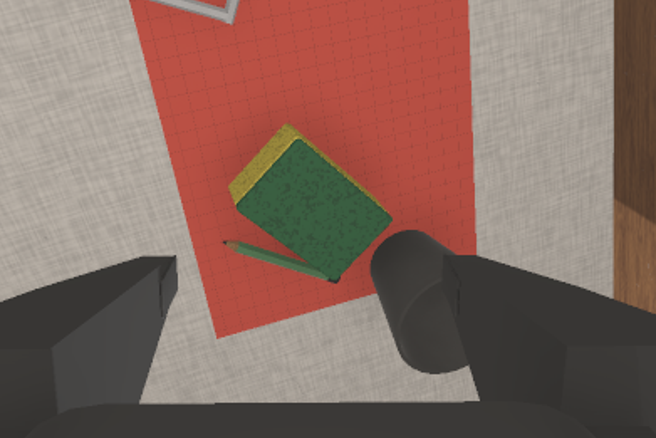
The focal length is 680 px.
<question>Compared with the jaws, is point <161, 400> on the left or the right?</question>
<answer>left</answer>
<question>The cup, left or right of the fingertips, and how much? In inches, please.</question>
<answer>3.8 to the right</answer>
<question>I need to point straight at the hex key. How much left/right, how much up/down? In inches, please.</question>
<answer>3.0 to the left; 2.6 up</answer>
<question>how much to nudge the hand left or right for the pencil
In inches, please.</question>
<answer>1.0 to the left</answer>
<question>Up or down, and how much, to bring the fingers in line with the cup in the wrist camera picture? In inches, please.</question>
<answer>6.9 down</answer>
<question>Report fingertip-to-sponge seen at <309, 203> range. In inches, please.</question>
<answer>12.0</answer>
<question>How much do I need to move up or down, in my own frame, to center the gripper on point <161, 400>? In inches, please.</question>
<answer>9.6 down</answer>
